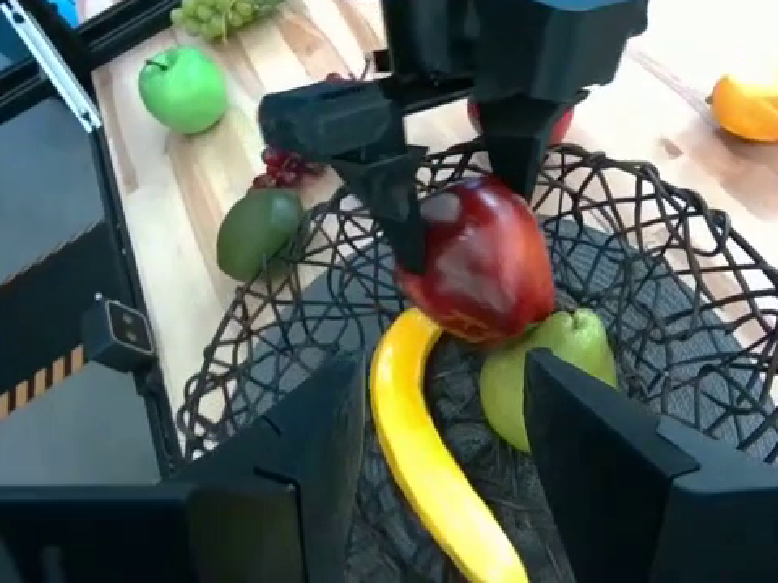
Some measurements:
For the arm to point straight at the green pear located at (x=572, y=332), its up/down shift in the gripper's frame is 5.9 centimeters down.
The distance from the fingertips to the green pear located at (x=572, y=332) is 17.9 centimeters.
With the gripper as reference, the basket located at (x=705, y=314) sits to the right.
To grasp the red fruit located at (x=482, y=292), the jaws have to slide right.
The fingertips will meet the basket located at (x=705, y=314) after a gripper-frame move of 18.4 centimeters right, 7.9 centimeters down and 22.2 centimeters forward.
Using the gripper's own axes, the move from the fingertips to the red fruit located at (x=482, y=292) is 2.5 centimeters right, 3.5 centimeters down and 14.7 centimeters forward.
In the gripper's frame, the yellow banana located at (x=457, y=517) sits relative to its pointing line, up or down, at 15.5 centimeters down.
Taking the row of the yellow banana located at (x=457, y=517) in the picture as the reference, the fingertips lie above it.
